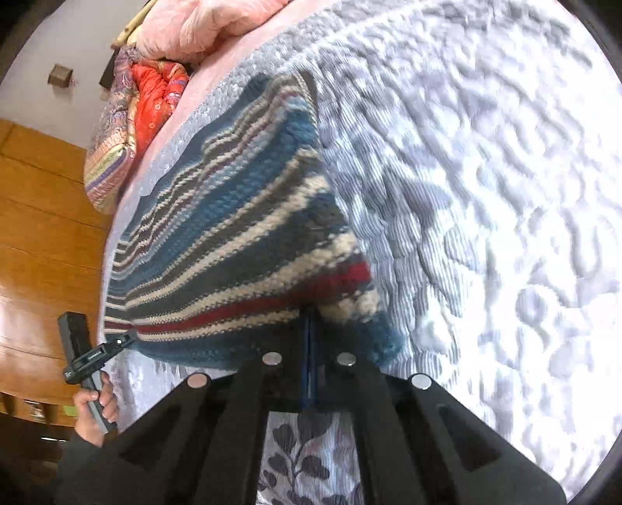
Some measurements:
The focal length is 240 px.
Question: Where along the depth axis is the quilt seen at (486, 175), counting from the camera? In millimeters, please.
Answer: approximately 72 mm

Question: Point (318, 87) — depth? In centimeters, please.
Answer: approximately 14.4 cm

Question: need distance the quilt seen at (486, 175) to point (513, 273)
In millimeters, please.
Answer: approximately 40 mm

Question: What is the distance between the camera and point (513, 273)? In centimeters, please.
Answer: approximately 6.1 cm

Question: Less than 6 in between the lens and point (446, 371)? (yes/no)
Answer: yes

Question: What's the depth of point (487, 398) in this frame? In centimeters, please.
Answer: approximately 5.6 cm

